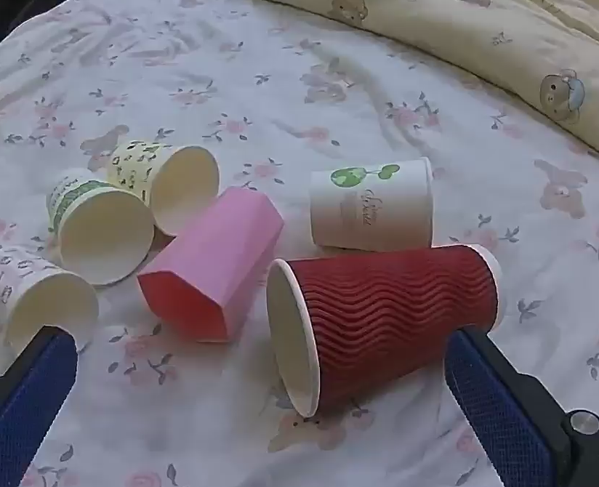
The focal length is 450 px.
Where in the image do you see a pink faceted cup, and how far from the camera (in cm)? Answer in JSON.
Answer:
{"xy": [216, 264], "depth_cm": 25.9}

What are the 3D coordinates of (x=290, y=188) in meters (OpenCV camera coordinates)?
(-0.007, -0.045, 0.370)

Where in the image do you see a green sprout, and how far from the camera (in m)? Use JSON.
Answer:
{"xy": [350, 176], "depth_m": 0.298}

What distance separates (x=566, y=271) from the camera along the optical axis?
288mm

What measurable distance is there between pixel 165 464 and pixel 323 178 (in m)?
0.210

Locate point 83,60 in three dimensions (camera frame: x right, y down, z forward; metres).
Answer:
(-0.286, -0.242, 0.513)

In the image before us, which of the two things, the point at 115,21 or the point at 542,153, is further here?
the point at 115,21

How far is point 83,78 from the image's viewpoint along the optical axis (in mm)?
486

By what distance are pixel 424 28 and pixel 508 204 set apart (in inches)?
9.39

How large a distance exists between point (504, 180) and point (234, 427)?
28.2 centimetres

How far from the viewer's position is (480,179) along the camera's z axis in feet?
1.157

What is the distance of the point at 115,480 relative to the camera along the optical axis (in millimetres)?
221

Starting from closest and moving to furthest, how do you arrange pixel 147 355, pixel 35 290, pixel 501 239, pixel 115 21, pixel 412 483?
1. pixel 412 483
2. pixel 35 290
3. pixel 147 355
4. pixel 501 239
5. pixel 115 21

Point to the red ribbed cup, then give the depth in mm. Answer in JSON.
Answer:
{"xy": [387, 323], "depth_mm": 216}

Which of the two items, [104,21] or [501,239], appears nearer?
[501,239]

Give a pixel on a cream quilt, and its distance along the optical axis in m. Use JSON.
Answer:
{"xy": [568, 9], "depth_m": 0.451}

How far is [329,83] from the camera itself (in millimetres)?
465

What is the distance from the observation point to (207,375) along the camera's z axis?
271 millimetres

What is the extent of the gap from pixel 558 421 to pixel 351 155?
1.138 feet

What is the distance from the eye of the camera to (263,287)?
0.309 m

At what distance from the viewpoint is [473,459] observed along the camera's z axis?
216mm
